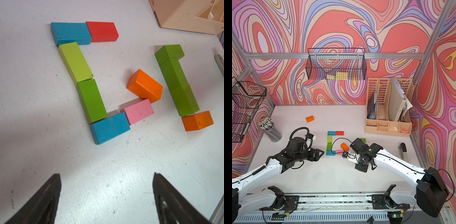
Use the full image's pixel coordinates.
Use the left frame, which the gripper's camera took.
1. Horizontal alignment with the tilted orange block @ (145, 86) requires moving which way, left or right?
right
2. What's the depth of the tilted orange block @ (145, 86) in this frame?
about 0.22 m
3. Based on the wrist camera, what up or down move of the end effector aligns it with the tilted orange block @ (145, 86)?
0.02 m up
